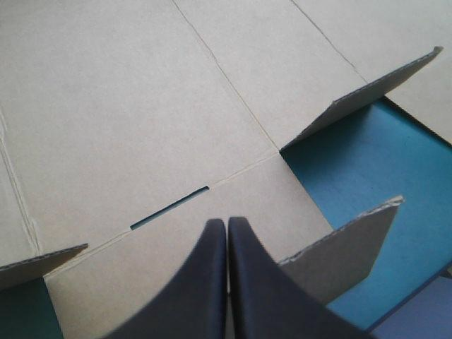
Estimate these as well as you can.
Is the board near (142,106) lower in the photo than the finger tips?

no

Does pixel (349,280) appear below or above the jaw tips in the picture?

below

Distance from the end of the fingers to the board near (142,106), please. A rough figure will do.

176 mm

